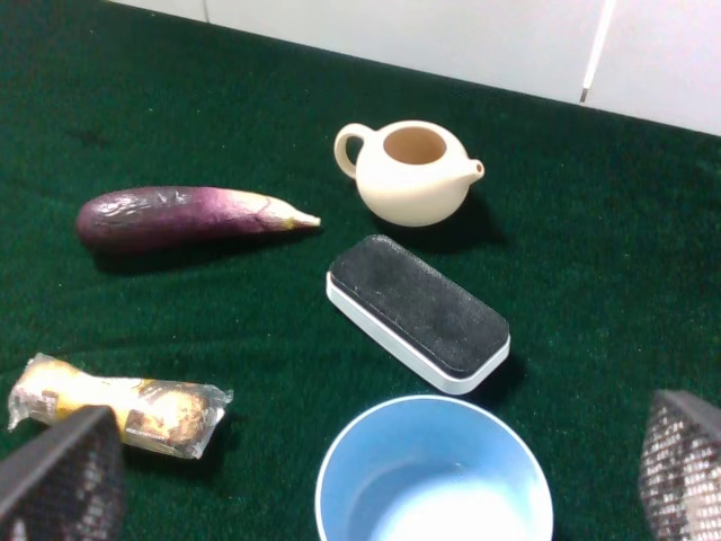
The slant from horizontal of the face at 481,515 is 5°.
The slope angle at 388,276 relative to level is 0°.
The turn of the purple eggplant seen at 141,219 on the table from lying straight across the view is 12°.
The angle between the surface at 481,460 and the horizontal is 80°.
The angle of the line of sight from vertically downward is 43°.
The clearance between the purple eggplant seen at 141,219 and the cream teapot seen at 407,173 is 0.034 m.
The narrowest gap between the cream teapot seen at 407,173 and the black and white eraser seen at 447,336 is 0.030 m.
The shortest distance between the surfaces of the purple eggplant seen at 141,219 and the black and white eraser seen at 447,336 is 0.057 m.
